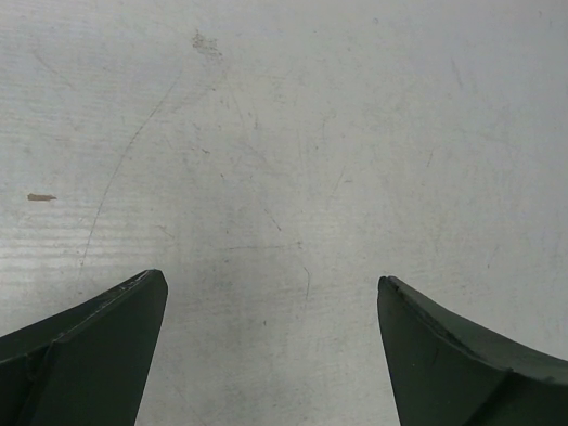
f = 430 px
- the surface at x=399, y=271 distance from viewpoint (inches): 12
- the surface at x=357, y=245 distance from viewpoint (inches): 11
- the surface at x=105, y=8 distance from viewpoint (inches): 9
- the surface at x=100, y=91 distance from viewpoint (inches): 9
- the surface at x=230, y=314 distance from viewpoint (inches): 10
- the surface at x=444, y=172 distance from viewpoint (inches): 13
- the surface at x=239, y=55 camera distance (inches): 11
